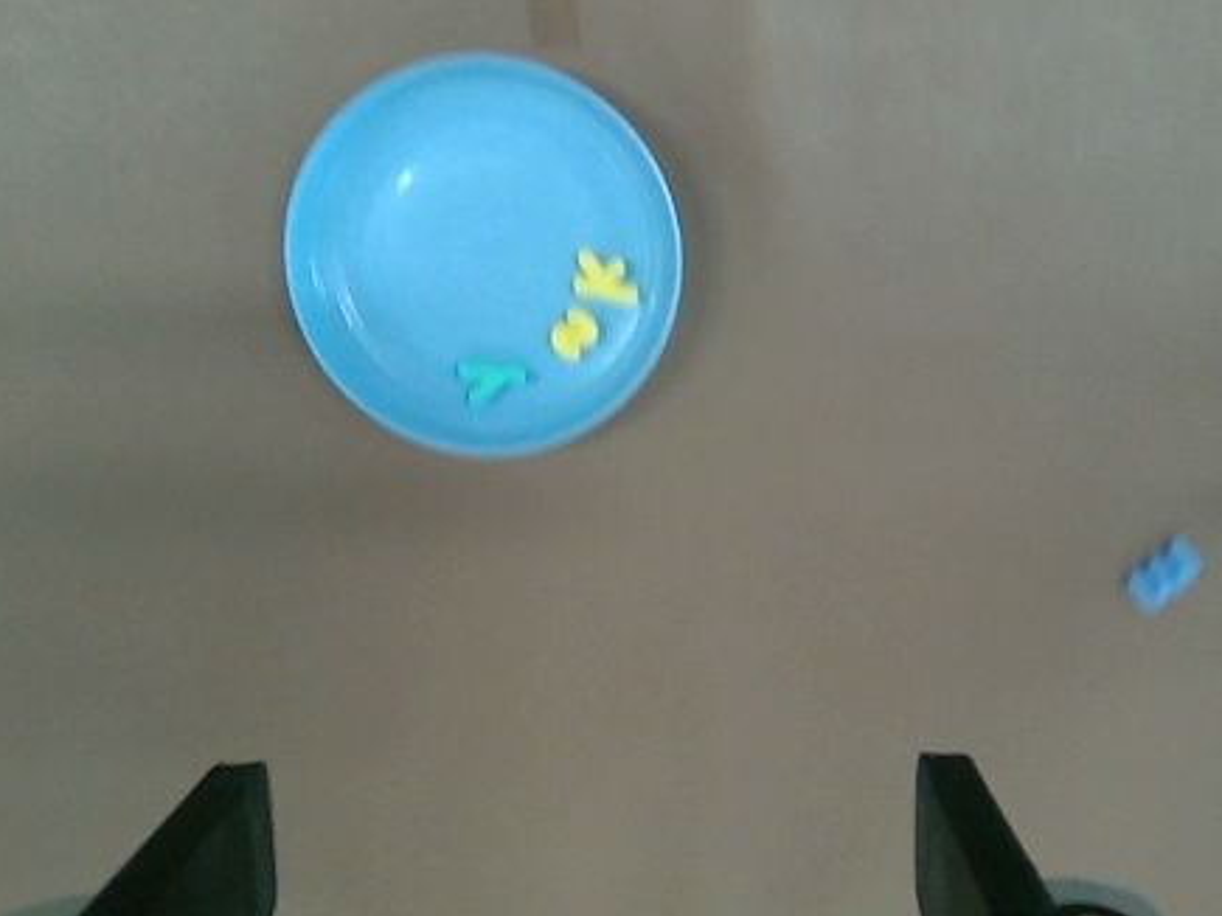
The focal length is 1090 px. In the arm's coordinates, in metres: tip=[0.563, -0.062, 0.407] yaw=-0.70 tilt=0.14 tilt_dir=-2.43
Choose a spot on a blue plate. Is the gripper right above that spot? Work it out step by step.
Blue plate: at (484, 251)
Going straight down, the gripper lands at: (665, 313)
Error right in the image ≈ -0.092 m
Error up in the image ≈ 0.031 m
Image right, in the arm's axes = (cos(yaw), sin(yaw)) = (cos(-0.70), sin(-0.70)) = (0.765, -0.644)
Image up, in the arm's axes = (-sin(yaw), cos(yaw)) = (0.644, 0.765)
Move = error right × image right + error up × image up = -0.092 × (0.765, -0.644) + 0.031 × (0.644, 0.765) = (-0.050, 0.083) m
Target = tip + move = (0.563, -0.062) + (-0.050, 0.083) = (0.513, 0.021) m
Distance to move = √((-0.050)² + 0.083²) = 0.097 m
Lined up (within 0.02 m)? 0.097 ≥ 0.02, so no
